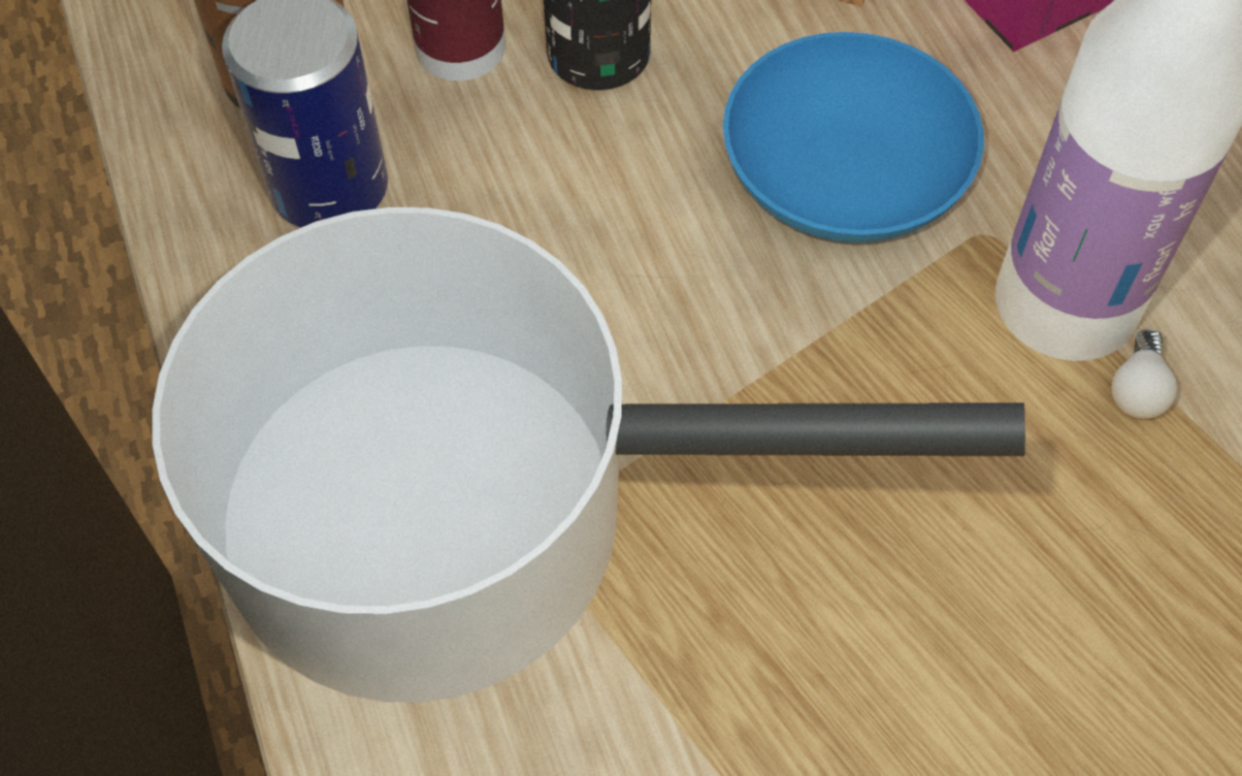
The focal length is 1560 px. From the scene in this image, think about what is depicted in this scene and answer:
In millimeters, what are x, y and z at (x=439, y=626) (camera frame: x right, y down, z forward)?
(-74, 97, 636)

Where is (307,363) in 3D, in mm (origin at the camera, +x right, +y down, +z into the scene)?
(-158, -12, 783)

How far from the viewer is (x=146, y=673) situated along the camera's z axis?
4.334 ft

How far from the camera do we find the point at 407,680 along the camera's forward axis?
687 mm

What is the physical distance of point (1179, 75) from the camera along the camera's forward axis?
0.633 meters

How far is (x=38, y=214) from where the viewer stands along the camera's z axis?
1915 millimetres

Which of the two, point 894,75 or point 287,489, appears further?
point 894,75

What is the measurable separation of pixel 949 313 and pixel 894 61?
155mm

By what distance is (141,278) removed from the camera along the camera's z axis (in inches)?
32.89

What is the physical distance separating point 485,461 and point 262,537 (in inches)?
4.49

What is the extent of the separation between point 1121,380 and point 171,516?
3.939 feet

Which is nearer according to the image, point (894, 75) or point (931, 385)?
point (931, 385)

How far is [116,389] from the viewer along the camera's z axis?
1.788 m

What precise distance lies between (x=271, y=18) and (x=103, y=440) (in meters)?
1.098

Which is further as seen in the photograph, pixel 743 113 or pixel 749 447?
pixel 743 113

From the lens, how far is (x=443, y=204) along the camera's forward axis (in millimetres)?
860

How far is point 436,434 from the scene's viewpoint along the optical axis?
0.781 metres
